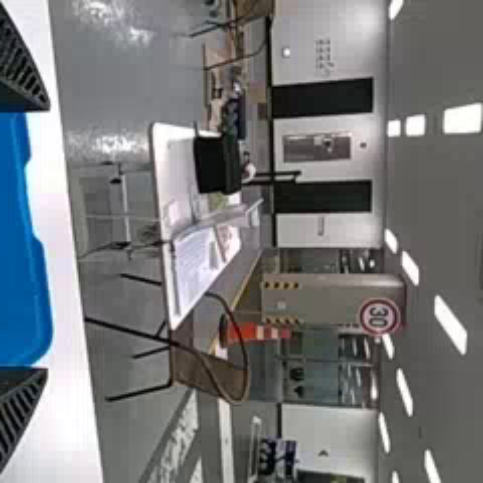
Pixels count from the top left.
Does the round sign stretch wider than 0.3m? yes
